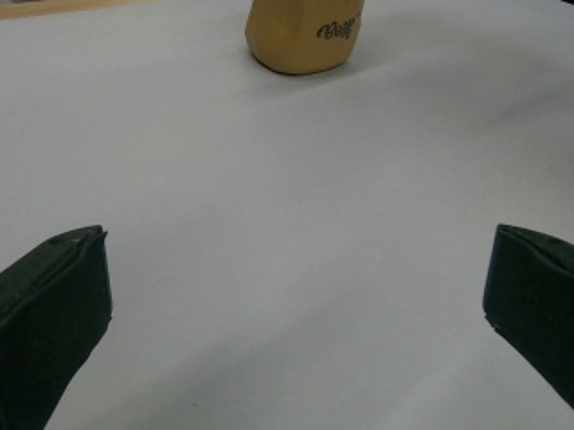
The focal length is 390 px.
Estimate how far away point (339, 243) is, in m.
0.178
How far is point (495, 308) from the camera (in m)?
0.085
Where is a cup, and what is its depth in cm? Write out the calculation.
Pixel: (304, 35)
Endpoints: (245, 37), (357, 37)
Apparent size = 357 - 245 = 112 px
Actual size ≈ 8.2 cm
Depth = focal length * actual size / apparent size = 390 * 8.2 / 112 = 28.6 cm
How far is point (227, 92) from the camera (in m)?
0.262
